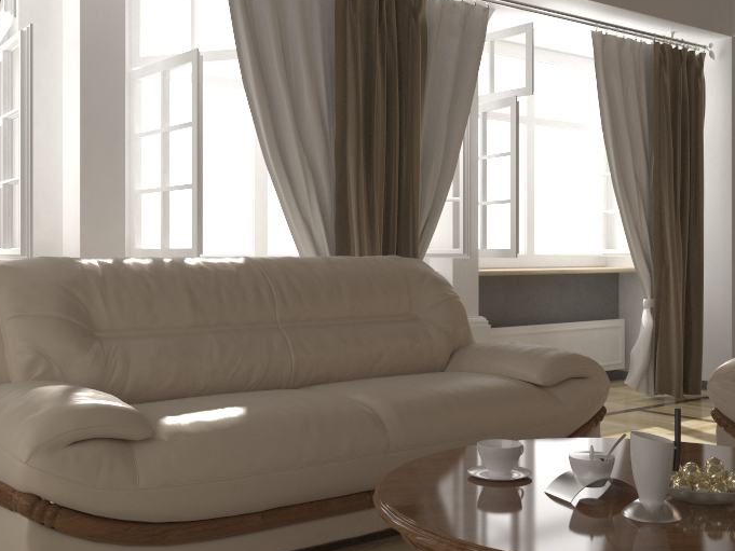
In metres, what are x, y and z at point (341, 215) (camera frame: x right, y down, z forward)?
(-0.12, -0.28, 4.35)

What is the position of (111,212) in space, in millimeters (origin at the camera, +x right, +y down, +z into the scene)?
(-1096, -270, 4138)

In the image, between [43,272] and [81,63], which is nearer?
[43,272]

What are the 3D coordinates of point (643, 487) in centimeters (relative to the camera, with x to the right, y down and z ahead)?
(54, 42, 187)

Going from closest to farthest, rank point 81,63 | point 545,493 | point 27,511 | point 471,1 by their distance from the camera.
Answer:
point 545,493
point 27,511
point 81,63
point 471,1

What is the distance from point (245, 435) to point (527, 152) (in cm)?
424

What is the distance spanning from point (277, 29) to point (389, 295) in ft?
4.45

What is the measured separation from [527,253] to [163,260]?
360 centimetres

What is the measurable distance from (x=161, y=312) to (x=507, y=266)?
358cm

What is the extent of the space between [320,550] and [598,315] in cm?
416

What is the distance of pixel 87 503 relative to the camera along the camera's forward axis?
2286mm

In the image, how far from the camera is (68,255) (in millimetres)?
4160

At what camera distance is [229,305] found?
322cm

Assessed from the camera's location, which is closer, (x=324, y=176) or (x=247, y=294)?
(x=247, y=294)

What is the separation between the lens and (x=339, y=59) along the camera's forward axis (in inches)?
170

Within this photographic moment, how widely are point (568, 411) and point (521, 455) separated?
0.92 m

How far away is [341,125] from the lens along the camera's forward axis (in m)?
4.34

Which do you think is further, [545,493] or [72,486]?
[72,486]

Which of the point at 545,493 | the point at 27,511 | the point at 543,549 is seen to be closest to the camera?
the point at 543,549

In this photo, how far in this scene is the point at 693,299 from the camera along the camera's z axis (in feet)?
19.7

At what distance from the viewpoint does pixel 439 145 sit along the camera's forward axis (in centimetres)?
476

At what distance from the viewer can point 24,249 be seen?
3731 mm

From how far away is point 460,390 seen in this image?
3113mm
